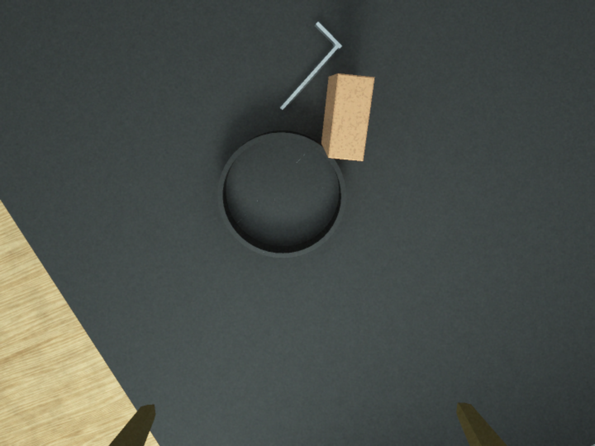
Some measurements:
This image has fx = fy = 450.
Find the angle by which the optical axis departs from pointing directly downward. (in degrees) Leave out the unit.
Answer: 17
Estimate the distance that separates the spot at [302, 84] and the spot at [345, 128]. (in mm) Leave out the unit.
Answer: 90
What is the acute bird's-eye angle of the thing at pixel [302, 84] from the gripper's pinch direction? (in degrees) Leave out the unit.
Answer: 46
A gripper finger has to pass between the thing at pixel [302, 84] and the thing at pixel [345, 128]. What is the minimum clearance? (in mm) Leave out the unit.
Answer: 9
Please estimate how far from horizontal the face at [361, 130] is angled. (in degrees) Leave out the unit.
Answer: 1
